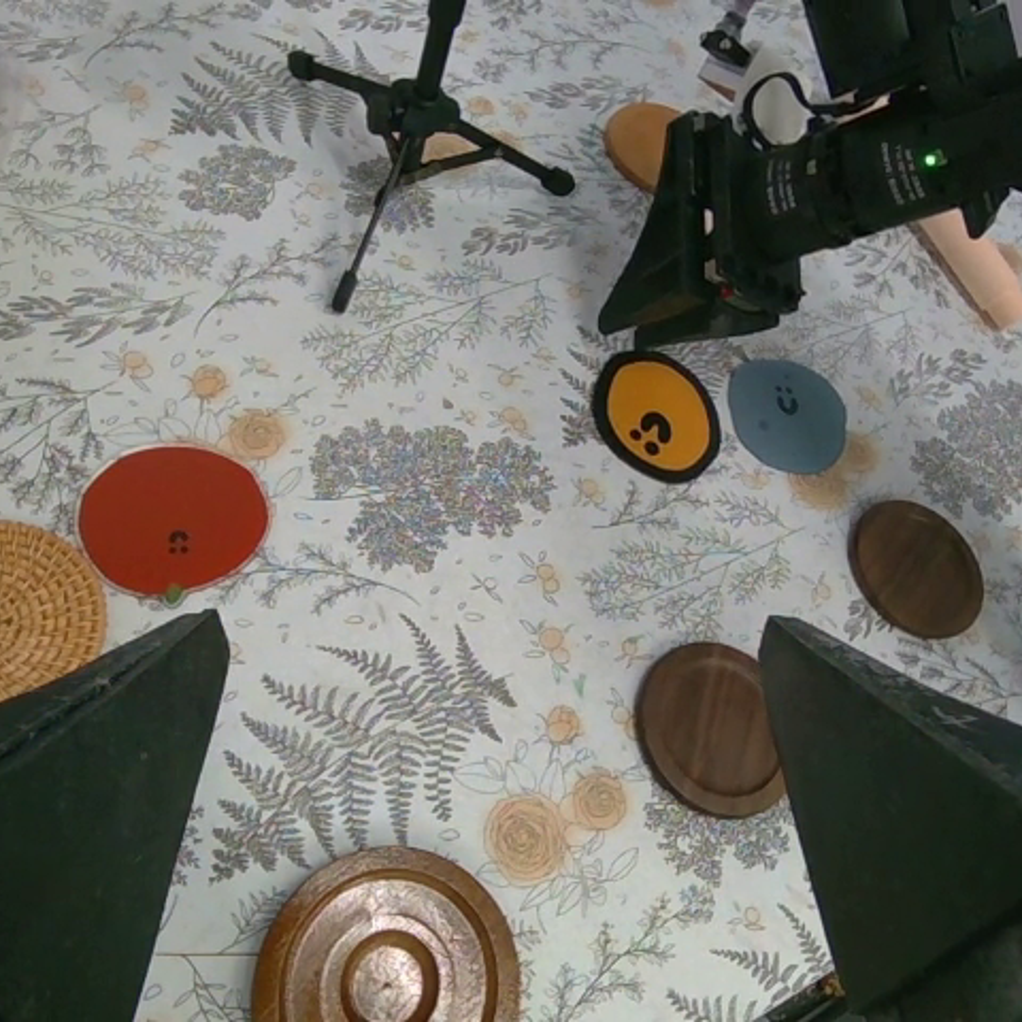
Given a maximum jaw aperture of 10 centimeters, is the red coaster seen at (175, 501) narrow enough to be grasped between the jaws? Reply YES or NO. YES
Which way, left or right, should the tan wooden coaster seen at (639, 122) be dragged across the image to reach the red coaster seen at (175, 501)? left
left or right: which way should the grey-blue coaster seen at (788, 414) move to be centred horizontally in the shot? left
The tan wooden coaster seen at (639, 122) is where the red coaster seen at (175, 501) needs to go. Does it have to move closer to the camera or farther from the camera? farther
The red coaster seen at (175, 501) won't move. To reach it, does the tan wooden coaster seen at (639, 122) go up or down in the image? down
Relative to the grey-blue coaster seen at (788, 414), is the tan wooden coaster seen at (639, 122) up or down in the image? up
